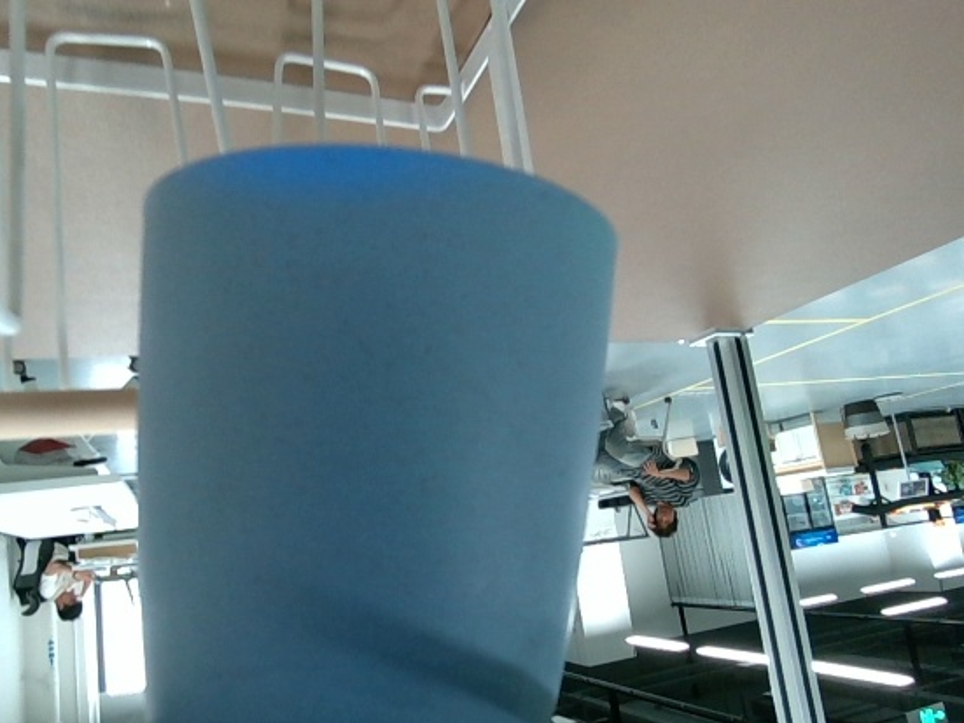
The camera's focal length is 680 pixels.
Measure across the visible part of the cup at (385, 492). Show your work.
True size ~ 6.3 cm
Edges: (139, 492), (586, 492)
Size in the image = 586 - 139 = 447 px
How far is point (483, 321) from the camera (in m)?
0.082
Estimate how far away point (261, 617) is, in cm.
8.5
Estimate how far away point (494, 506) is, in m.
0.087
